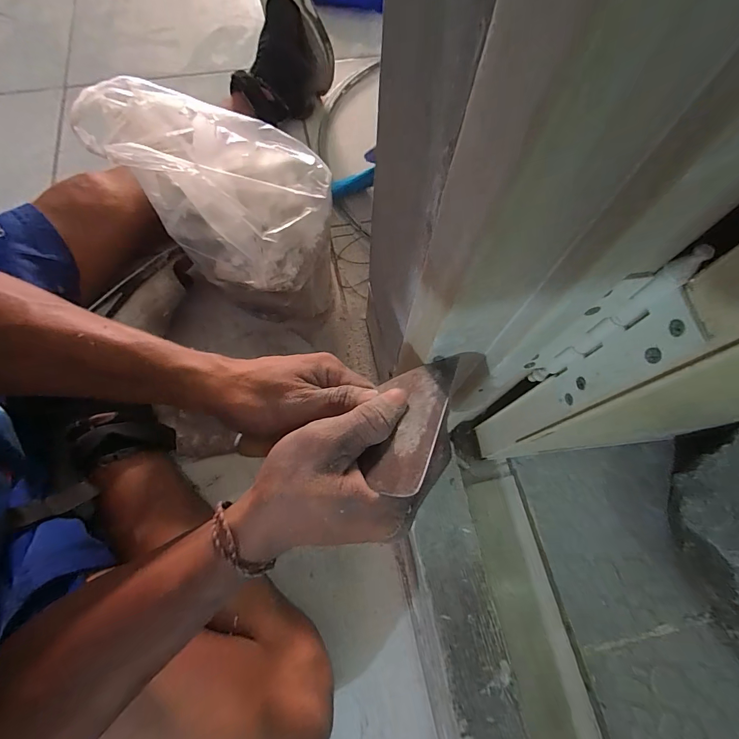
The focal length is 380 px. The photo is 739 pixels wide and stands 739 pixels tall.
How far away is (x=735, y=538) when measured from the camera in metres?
0.355

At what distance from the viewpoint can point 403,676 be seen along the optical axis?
37.6 cm

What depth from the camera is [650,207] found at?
0.109 metres

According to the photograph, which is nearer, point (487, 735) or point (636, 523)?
point (487, 735)

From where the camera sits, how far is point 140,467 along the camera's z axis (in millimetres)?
387

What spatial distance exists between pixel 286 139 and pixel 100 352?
364 millimetres

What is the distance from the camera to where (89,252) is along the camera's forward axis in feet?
1.419

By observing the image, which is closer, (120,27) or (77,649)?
(77,649)

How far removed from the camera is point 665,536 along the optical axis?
44.0 centimetres

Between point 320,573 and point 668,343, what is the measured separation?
0.371 metres

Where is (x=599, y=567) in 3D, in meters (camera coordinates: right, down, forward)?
(0.263, 0.227, 0.432)

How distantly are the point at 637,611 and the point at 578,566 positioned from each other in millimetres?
70

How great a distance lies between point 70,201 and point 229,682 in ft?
1.714

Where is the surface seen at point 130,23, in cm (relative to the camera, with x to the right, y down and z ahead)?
(-47.6, -68.8, 75.5)

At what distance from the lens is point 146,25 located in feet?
2.537

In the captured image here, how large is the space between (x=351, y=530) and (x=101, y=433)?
33.2 cm

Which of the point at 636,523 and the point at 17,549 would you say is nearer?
the point at 17,549

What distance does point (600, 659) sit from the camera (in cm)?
39.9

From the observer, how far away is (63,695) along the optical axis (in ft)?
0.651

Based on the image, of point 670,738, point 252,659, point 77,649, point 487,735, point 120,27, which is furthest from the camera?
point 120,27

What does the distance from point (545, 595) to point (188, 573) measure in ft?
1.226

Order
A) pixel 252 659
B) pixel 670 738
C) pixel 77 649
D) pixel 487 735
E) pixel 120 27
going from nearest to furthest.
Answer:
1. pixel 77 649
2. pixel 252 659
3. pixel 487 735
4. pixel 670 738
5. pixel 120 27

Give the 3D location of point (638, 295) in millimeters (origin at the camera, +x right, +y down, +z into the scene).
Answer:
(133, -37, 188)
